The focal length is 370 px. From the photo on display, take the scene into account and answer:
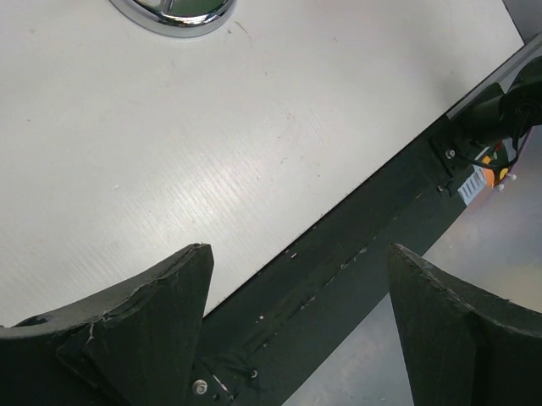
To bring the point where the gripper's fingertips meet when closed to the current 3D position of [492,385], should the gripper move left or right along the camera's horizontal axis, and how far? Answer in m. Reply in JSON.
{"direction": "right", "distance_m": 0.029}

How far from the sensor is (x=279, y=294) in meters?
0.402

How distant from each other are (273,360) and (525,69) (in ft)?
1.551

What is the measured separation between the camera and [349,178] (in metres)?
0.452

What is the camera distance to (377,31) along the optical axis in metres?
0.497

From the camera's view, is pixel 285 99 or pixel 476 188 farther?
pixel 476 188

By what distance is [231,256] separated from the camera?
0.388m

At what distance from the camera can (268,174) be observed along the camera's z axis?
41.4 cm

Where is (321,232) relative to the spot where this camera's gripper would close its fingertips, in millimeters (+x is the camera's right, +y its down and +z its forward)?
(49, 15, 282)

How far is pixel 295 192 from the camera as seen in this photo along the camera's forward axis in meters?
0.424

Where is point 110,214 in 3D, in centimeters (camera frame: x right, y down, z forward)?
(-14.8, 1.1, 35.2)

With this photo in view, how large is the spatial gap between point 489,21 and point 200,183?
572 millimetres

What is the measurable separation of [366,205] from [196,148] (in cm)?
21.7

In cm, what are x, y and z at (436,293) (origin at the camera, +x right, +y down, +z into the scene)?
(4.2, 2.3, 9.0)

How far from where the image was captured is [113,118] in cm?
36.3

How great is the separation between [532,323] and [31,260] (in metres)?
0.364

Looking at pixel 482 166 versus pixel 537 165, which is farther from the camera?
pixel 537 165

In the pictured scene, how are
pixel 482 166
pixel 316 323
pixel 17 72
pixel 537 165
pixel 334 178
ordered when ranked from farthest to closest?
1. pixel 537 165
2. pixel 482 166
3. pixel 334 178
4. pixel 316 323
5. pixel 17 72

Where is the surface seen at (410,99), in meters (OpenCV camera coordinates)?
(0.197, -0.147, 0.505)

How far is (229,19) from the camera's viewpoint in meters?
0.419

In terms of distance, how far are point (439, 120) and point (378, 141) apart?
0.400 ft

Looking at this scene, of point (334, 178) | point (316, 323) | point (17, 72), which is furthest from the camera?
point (334, 178)

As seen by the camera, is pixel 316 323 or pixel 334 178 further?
pixel 334 178

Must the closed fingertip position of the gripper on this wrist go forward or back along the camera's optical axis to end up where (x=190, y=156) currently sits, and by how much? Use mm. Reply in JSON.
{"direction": "forward", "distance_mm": 236}

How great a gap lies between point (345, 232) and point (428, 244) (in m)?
0.134

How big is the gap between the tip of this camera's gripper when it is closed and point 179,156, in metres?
0.263

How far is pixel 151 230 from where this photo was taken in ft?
1.191
